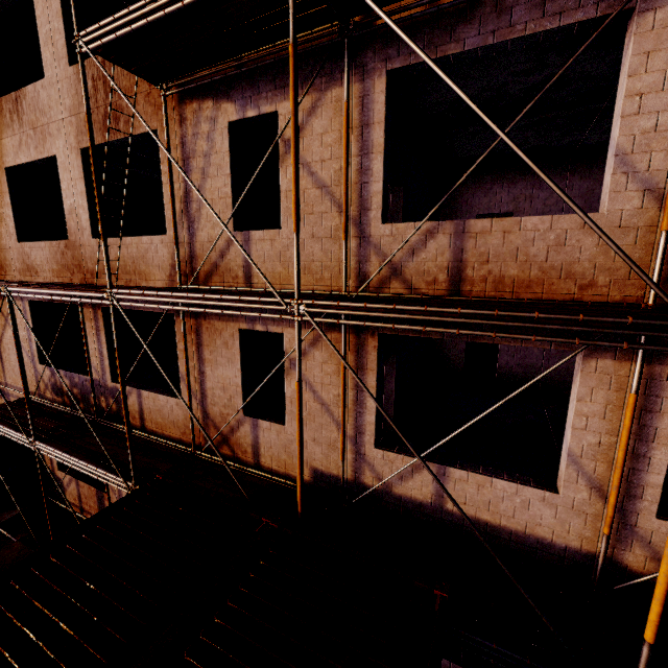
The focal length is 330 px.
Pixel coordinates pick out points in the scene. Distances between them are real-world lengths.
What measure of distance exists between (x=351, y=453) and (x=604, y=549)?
12.9 ft

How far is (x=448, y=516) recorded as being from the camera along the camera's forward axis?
5.83 meters

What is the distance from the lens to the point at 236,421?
303 inches

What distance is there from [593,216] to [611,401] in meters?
2.46

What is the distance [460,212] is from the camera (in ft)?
39.7

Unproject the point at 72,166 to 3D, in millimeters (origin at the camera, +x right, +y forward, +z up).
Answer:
(-6801, 8688, 4357)

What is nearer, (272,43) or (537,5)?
(537,5)

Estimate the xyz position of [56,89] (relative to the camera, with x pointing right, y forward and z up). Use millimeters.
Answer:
(-6981, 8414, 6166)

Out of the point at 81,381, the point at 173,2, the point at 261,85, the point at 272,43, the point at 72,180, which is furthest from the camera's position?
the point at 81,381

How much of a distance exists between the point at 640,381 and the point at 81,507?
15.9 meters

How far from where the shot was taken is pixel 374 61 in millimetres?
5055

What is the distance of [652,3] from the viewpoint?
370cm

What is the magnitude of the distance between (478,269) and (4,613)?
704 cm

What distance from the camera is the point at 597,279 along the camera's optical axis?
14.2 ft

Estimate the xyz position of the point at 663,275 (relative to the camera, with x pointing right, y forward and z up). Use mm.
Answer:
(3998, 4055, 716)

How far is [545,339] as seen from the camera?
3203 mm

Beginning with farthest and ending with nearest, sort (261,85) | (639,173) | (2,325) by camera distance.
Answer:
(2,325) > (261,85) > (639,173)

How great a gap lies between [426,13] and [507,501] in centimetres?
717

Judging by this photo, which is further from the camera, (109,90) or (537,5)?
(109,90)

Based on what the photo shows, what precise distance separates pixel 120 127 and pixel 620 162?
9503 mm

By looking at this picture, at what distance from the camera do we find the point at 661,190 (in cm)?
393

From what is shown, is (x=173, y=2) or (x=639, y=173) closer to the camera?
(x=639, y=173)

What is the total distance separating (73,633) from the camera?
337 cm
